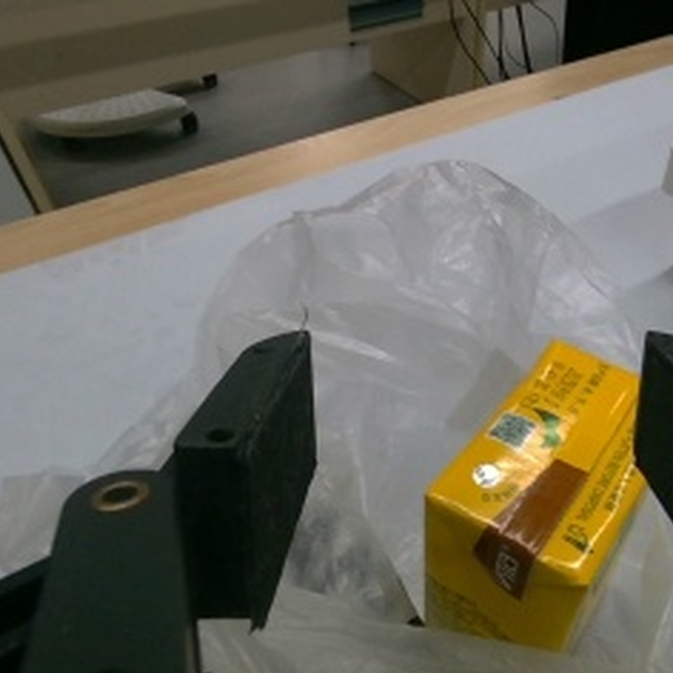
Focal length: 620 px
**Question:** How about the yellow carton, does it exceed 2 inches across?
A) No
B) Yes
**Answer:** A) No

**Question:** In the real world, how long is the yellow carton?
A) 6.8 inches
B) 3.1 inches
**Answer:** B) 3.1 inches

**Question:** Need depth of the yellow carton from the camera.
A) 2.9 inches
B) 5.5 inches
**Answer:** B) 5.5 inches

